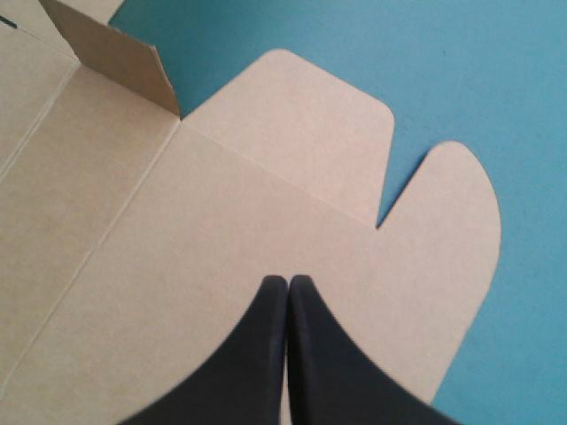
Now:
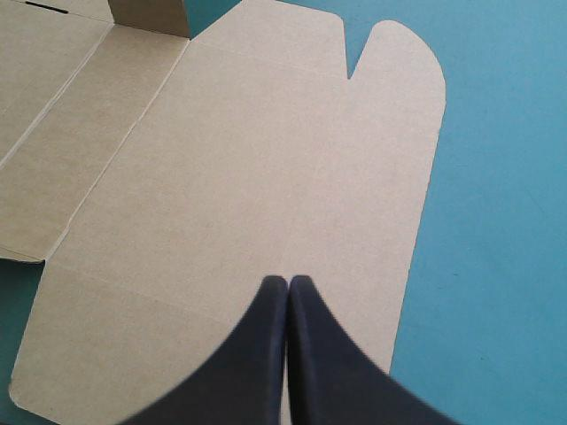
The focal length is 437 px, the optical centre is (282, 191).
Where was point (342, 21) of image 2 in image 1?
[393, 121]
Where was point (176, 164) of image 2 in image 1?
[140, 324]
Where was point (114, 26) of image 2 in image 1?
[80, 67]
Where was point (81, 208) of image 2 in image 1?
[22, 368]
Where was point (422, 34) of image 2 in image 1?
[492, 167]
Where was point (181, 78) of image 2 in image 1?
[162, 183]
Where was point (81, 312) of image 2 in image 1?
out of view
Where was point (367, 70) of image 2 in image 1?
[404, 217]
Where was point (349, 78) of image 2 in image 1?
[377, 227]
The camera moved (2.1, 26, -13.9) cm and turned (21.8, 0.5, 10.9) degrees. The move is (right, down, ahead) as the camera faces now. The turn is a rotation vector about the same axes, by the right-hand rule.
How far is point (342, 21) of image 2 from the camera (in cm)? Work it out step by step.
In image 1: (393, 121)
Lens distortion: small
Corrected for the turn = (393, 121) rotated by (-21.8, -0.5, -10.9) degrees = (390, 269)
Disparity in y = 269 - 21 = 248 px
Pixels from centre = 269 - 191 = 78 px
Depth = (focal length * move down - pixels from centre * move ahead) / disparity = (437 * 26 - 78 * (-13.9)) / 248 = (11362 - (-1084.2)) / 248 = 12446.2 / 248 = 50.2 cm
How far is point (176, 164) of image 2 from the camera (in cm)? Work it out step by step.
In image 1: (140, 324)
Lens distortion: small
Corrected for the turn = (140, 324) rotated by (-21.8, -0.5, -10.9) degrees = (154, 576)
Disparity in y = 576 - 164 = 412 px
Pixels from centre = 576 - 191 = 385 px
Depth = (focal length * move down - pixels from centre * move ahead) / disparity = (437 * 26 - 385 * (-13.9)) / 412 = (11362 - (-5351.5)) / 412 = 16713.5 / 412 = 40.6 cm
